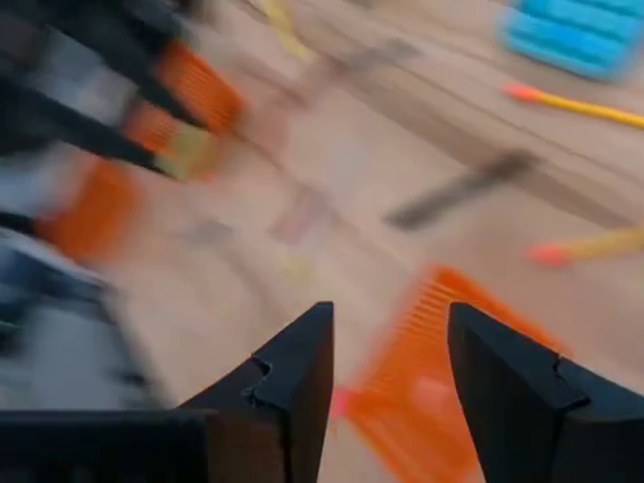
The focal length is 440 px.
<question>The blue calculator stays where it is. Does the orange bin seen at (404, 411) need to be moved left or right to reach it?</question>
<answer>right</answer>
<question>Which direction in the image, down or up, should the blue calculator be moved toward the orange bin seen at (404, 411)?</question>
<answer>down</answer>
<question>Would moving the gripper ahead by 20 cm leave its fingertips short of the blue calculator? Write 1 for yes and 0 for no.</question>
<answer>1</answer>
